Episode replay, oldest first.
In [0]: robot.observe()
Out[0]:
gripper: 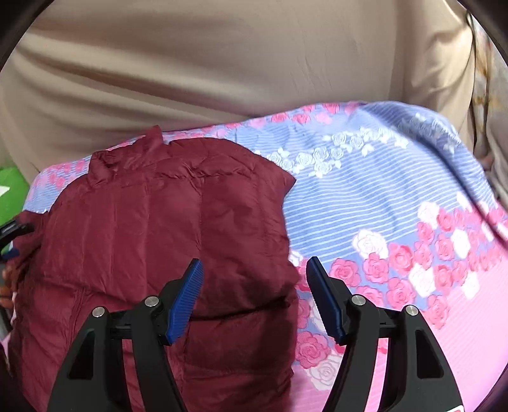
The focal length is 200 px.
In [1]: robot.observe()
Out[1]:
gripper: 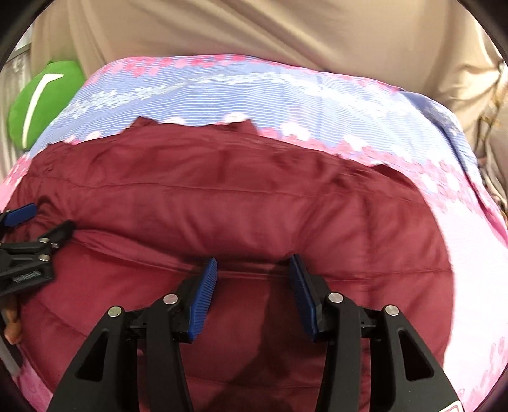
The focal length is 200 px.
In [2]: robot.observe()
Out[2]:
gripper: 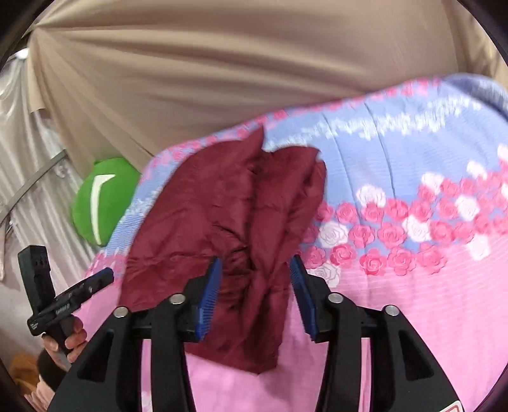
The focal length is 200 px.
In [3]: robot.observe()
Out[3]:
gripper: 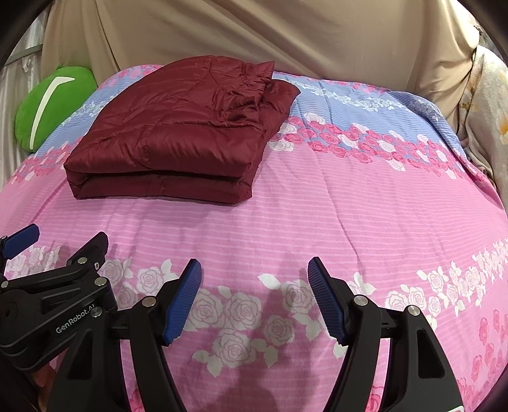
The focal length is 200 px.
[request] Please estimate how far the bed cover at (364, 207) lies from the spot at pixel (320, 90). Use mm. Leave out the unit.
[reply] 360
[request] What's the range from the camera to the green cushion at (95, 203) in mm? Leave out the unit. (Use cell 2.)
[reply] 539
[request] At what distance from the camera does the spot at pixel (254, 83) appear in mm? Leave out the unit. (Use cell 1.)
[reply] 321
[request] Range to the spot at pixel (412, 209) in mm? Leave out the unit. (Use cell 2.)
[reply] 175
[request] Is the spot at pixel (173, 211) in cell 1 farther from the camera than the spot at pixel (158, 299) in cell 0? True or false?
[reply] true
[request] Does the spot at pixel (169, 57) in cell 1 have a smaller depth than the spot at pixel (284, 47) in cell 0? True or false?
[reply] false
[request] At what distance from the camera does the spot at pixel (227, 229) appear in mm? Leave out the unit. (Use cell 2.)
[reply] 203
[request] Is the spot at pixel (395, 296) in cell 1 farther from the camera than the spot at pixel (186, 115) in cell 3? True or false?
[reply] false
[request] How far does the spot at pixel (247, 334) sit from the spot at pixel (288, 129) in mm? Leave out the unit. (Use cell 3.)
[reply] 267
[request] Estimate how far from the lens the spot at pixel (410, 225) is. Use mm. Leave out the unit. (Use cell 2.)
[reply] 166
